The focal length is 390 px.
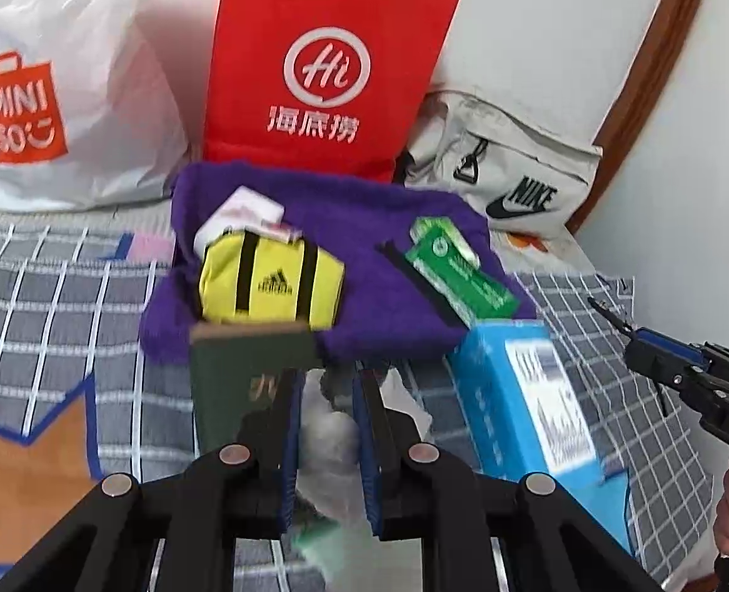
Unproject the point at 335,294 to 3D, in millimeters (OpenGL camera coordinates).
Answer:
(-22, 1, -297)

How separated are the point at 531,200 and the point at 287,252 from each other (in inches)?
14.85

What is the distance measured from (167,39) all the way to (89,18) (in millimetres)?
201

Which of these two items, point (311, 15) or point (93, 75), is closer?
point (93, 75)

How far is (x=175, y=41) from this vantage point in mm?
336

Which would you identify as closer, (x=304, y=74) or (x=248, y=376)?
(x=248, y=376)

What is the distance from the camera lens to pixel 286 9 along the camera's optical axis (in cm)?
27.0

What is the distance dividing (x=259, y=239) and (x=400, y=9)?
0.852ft

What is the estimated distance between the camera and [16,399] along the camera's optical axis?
0.18m

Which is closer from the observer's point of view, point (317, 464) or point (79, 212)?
point (317, 464)

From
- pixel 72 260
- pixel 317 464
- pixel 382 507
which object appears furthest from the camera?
pixel 72 260

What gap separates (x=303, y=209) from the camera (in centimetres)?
40.6

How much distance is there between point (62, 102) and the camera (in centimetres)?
19.5

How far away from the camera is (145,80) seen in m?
0.25

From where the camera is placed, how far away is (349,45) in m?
0.31

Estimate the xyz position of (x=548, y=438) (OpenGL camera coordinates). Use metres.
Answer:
(0.138, -0.105, -0.248)

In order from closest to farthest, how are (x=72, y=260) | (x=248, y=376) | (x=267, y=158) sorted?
(x=248, y=376)
(x=72, y=260)
(x=267, y=158)

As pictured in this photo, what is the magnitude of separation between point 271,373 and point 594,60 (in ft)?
2.37

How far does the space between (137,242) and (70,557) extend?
1.064 feet

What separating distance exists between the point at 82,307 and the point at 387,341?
0.25 metres

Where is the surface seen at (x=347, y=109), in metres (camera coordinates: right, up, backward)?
(-0.014, 0.193, -0.366)

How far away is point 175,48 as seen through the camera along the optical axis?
0.34 metres

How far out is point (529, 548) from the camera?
0.179 ft
